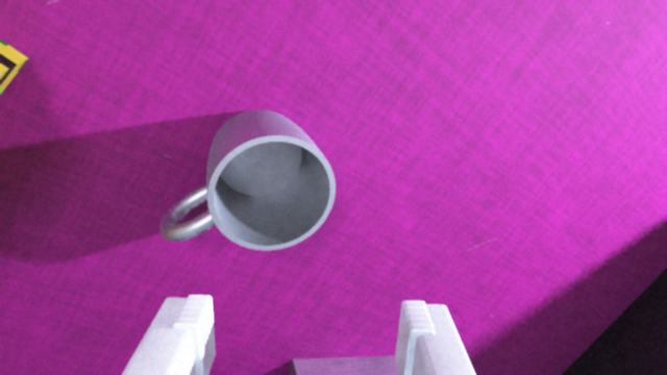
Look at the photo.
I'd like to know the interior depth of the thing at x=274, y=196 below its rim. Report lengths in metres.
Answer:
0.061 meters
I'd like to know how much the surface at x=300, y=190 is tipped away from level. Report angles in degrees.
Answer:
85 deg
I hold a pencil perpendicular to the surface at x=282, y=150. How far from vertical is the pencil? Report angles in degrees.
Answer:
0 deg
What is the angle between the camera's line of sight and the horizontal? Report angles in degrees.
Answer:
59 deg
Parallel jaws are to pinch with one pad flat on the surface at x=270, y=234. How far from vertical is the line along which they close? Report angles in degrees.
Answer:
90 deg
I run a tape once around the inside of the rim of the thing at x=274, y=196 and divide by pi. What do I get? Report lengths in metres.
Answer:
0.067 meters
